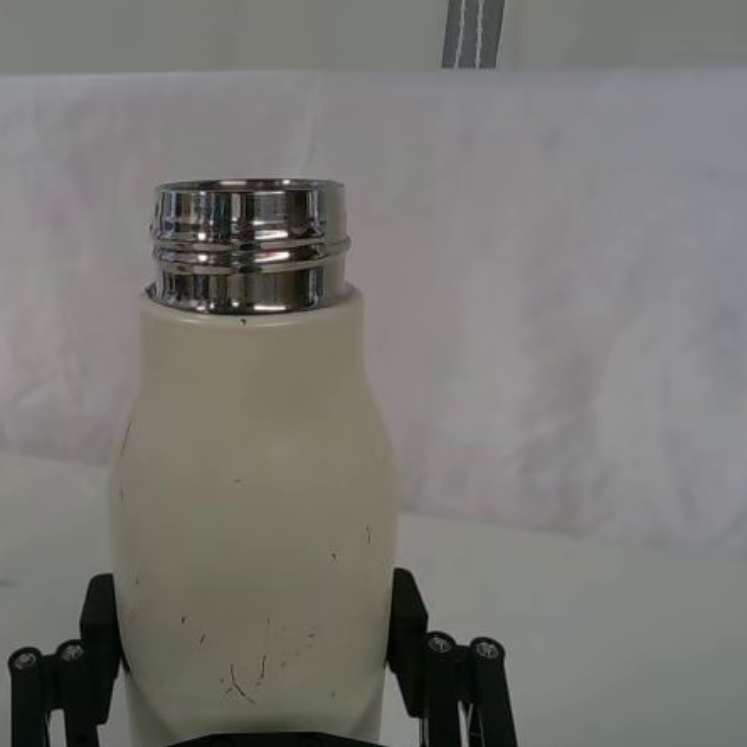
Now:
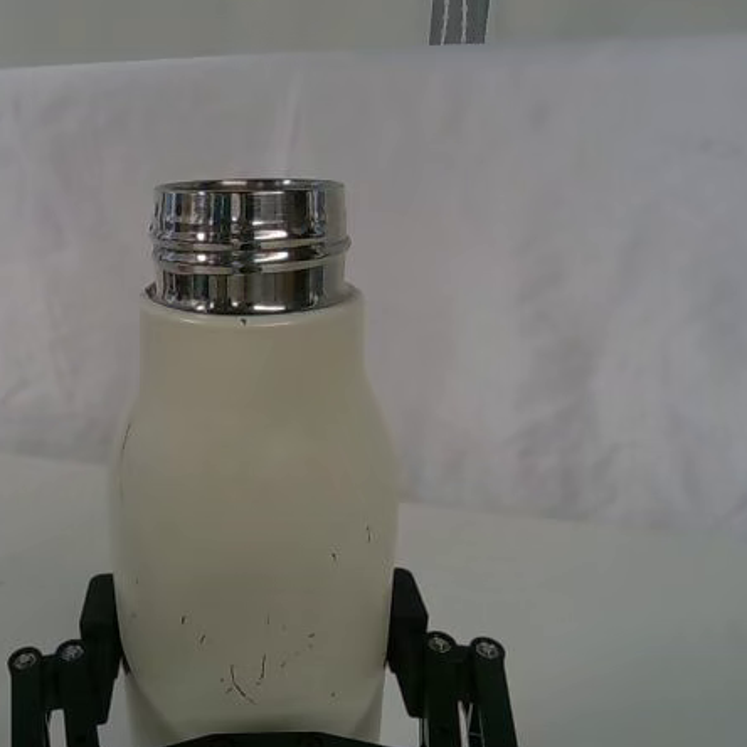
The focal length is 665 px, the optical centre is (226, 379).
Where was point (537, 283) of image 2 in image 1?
[542, 302]
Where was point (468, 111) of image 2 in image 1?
[479, 133]
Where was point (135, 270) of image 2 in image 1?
[147, 277]
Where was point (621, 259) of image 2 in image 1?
[625, 282]
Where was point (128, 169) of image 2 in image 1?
[143, 178]
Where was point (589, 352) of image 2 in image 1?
[592, 371]
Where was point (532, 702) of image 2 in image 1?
[528, 715]
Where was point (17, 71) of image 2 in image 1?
[36, 78]
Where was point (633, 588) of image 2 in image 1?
[628, 605]
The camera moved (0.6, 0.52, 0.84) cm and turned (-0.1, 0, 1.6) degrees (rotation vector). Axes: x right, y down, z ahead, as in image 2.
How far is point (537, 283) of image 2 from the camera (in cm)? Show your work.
Match in image 1: (542, 302)
Lens distortion: small
Without the rotation = (542, 302) rotated by (0.1, 0, -1.6) degrees = (540, 292)
Disparity in y = 292 - 283 = 9 px, too small to triangulate
Depth by eye ~ 46.3 cm
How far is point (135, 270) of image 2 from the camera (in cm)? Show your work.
Match in image 1: (147, 277)
Lens distortion: small
Without the rotation = (147, 277) rotated by (0.1, 0, -1.6) degrees = (144, 278)
Disparity in x = 144 - 135 = 9 px, too small to triangulate
Depth by eye ~ 53.9 cm
